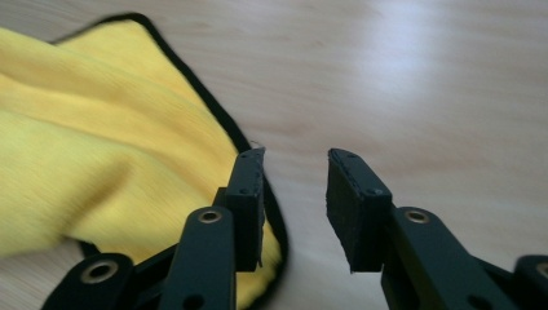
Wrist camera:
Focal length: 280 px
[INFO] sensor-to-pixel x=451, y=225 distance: 0.162 meters
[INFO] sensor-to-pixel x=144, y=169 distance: 0.171 meters
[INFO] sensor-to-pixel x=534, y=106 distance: 0.203 meters
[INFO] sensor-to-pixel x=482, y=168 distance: 0.179 meters
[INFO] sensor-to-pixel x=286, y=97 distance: 0.223 meters
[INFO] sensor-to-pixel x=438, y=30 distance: 0.258 meters
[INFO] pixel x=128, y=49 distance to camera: 0.268 meters
